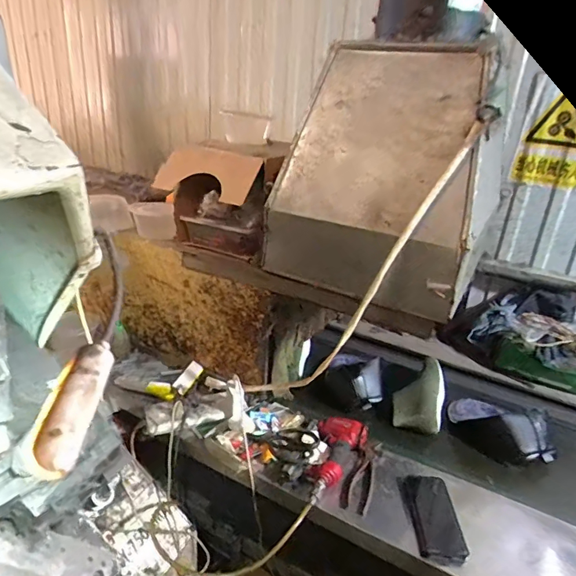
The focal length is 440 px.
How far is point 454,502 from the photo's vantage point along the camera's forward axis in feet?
2.882

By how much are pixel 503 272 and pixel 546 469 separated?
0.567 meters

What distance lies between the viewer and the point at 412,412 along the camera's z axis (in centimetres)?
115.2

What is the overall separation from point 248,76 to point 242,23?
0.166 m

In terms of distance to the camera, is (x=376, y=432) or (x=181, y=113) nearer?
(x=376, y=432)

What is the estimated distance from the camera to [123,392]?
1131mm

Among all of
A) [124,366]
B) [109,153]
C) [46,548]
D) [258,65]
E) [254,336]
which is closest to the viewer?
[46,548]

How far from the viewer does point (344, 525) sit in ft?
2.823

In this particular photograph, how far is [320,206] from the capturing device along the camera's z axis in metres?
0.930

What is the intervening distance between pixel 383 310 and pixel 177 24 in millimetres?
1387

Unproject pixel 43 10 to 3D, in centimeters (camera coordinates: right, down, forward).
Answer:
(-106.8, -121.2, 192.5)

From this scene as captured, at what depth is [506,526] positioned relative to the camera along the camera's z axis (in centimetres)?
84.3

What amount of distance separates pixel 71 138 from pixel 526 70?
77.39 inches

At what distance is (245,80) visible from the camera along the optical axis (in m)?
1.607

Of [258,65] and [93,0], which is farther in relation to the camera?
[93,0]

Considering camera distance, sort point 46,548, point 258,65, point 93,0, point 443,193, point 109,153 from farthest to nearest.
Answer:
point 109,153, point 93,0, point 258,65, point 443,193, point 46,548

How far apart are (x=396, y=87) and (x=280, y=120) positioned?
80.8 cm

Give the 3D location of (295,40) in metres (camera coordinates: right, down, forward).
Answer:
(0.026, -0.818, 1.458)

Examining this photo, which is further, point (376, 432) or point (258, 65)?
point (258, 65)

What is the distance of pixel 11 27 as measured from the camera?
2055 millimetres

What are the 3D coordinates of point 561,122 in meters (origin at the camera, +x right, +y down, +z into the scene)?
(0.785, -0.475, 1.265)

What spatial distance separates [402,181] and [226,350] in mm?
611

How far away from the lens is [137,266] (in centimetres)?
118.0
